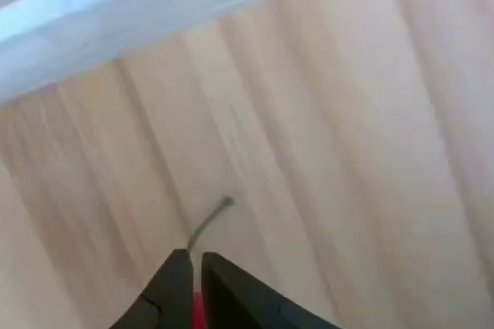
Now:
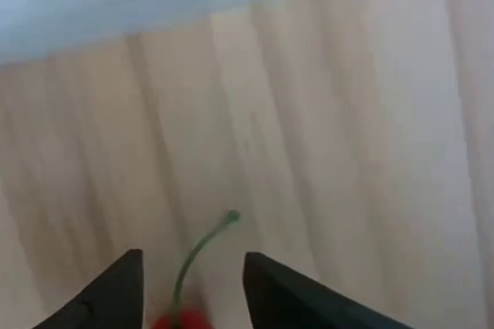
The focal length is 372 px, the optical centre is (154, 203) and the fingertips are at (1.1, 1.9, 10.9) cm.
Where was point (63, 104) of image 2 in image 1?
[67, 125]
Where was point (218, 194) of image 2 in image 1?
[213, 189]
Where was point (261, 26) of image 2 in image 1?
[230, 36]
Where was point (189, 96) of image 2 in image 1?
[175, 106]
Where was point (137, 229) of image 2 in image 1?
[145, 226]
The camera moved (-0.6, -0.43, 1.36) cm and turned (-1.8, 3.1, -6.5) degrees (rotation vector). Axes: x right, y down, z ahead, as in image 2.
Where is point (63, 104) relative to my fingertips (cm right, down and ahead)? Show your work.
In image 1: (67, 125)
Lens distortion: small
With the camera's turn undone = (67, 125) rotated by (1.8, -3.1, 6.5) degrees = (55, 101)
Shift in x = 55 − 63 = -8 px, too small to triangulate
Depth by eye ≈ 11.2 cm
Right of the camera = (x − centre x) × depth ÷ focal length = (63 − 154) × 11.2 ÷ 372 = -2.7 cm
Down from the camera = (y − centre y) × depth ÷ focal length = (104 − 203) × 11.2 ÷ 372 = -3.0 cm
From the fingertips = (right, down, depth) − fingertips = (-2.7, -3.0, 11.2) − (1.1, 1.9, 10.9) = (-3.8, -4.9, 0.3) cm
Would the fingertips close on that exact spot? no
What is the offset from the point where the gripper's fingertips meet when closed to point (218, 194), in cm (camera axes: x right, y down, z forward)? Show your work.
In image 1: (213, 189)
Lens distortion: small
With the camera's turn undone = (213, 189) rotated by (1.8, -3.1, 6.5) degrees = (194, 183)
Shift in x = 194 − 218 = -24 px
Pixels from centre = 194 − 154 = 40 px
Depth = (focal length × move right − pixels from centre × move ahead) ÷ shift = (372 × (-0.6) − 40 × 1.36) ÷ (-24) = (-223.2 − 54.4) ÷ (-24) = -277.6 ÷ (-24) = 11.6 cm
Right of the camera = (x − centre x) × depth ÷ focal length = (218 − 154) × 11.6 ÷ 372 = 2.0 cm
Down from the camera = (y − centre y) × depth ÷ focal length = (194 − 203) × 11.6 ÷ 372 = -0.3 cm
From the fingertips = (right, down, depth) − fingertips = (2.0, -0.3, 11.6) − (1.1, 1.9, 10.9) = (0.9, -2.2, 0.7) cm
Would the fingertips close on that exact spot? maybe
